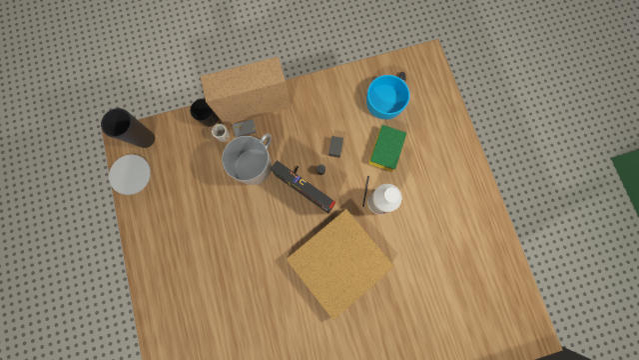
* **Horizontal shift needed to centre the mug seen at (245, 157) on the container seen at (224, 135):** 11.3 cm
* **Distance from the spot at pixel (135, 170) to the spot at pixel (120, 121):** 12.0 cm
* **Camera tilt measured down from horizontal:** 80°
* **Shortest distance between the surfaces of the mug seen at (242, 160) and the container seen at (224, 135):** 4.9 cm
